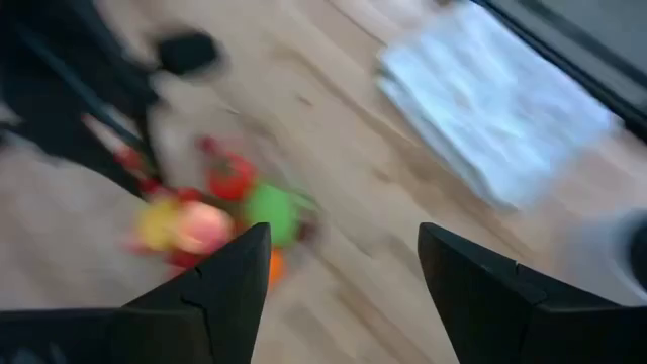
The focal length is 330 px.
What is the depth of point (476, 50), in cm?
43.4
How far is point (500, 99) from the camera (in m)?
0.414
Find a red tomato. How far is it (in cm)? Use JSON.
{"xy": [233, 176], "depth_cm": 35.3}
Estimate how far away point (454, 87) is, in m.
0.419
